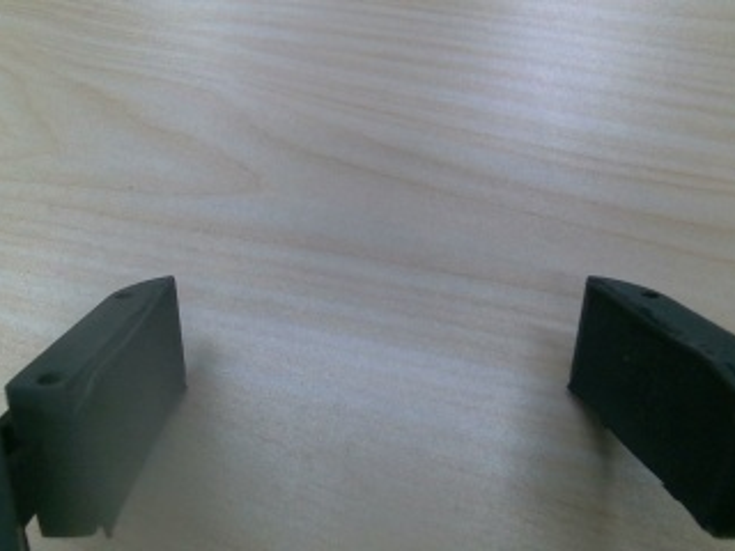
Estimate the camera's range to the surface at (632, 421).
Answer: Around 7.9 cm.
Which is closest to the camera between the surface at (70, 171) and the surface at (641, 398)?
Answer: The surface at (641, 398) is closest.
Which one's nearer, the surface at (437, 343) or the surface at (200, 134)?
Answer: The nearer one is the surface at (437, 343).
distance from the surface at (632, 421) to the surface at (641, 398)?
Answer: Just about 0.5 cm.
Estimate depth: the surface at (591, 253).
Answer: That's 12.2 cm.
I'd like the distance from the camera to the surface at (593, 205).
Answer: I'd estimate 12.9 cm.
